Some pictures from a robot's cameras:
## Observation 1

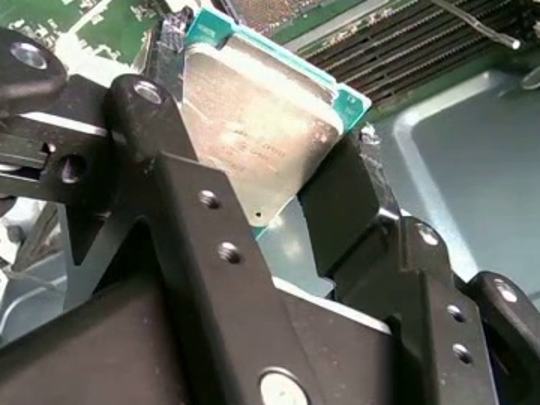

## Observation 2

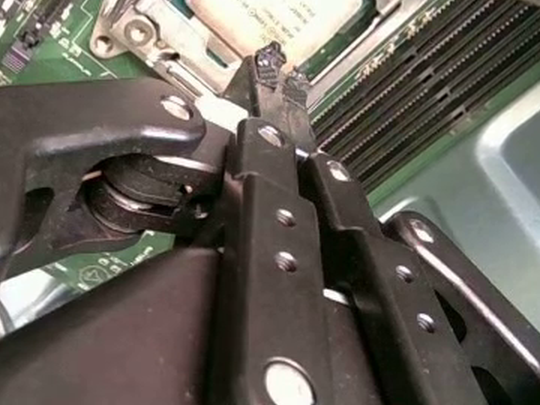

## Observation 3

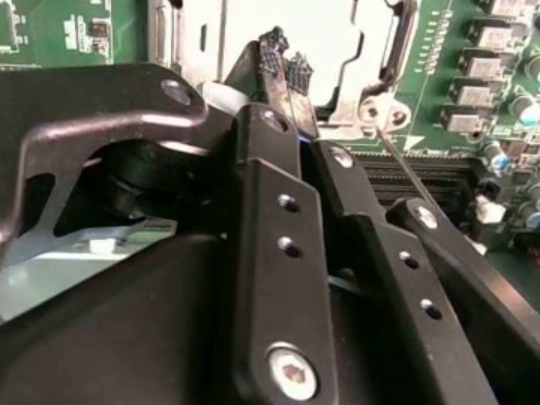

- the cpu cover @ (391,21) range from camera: 18.4 centimeters.
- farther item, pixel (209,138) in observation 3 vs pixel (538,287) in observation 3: Pixel (538,287) in observation 3.
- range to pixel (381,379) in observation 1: 7.5 centimeters.
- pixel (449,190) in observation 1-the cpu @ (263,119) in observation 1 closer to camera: The cpu @ (263,119) in observation 1.
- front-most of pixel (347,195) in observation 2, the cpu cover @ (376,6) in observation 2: Pixel (347,195) in observation 2.
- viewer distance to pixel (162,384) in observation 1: 5.8 centimeters.
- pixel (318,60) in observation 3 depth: 18.6 centimeters.
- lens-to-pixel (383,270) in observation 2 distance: 8.4 centimeters.
